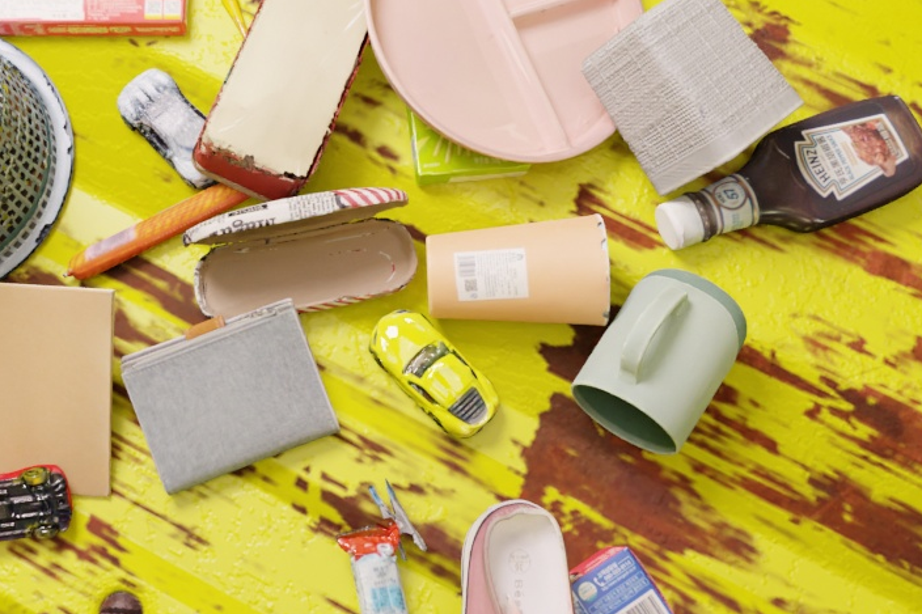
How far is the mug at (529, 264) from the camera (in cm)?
84.5
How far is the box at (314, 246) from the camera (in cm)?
84.7
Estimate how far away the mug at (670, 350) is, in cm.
80.7
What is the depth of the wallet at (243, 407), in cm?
84.2
